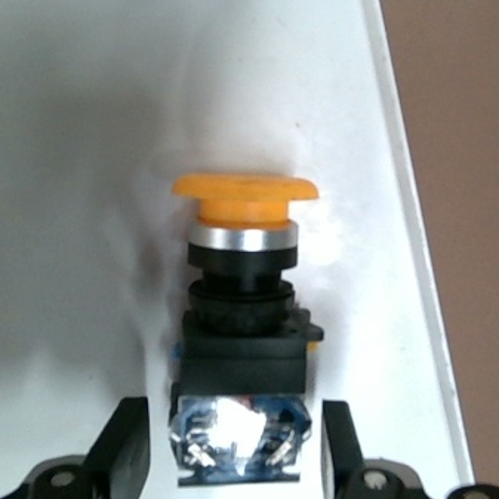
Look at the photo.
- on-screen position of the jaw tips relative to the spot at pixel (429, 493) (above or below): above
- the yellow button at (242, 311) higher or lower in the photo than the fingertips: higher
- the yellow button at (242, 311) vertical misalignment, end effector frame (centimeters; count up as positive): 4
